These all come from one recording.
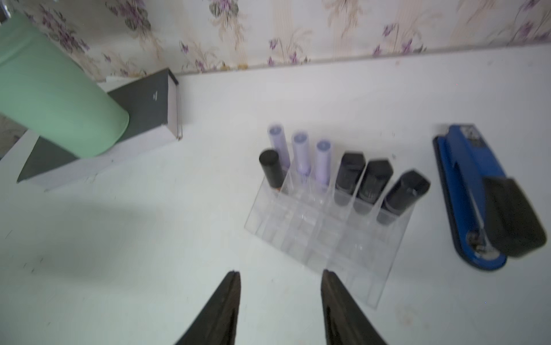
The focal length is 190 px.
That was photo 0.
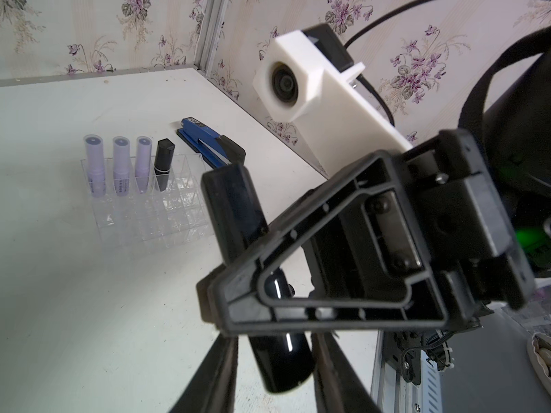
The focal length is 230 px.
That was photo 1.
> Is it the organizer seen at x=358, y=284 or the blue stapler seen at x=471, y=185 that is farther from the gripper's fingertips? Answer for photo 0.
blue stapler
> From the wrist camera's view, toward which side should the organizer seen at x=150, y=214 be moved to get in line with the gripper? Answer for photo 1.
right
